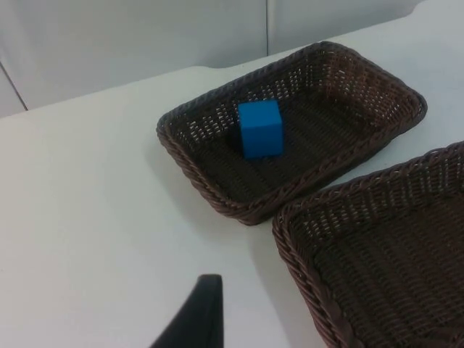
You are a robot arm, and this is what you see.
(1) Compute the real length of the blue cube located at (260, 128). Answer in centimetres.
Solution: 7.0
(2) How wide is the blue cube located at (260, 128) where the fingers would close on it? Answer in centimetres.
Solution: 4.9
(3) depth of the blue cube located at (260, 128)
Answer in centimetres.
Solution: 52.2
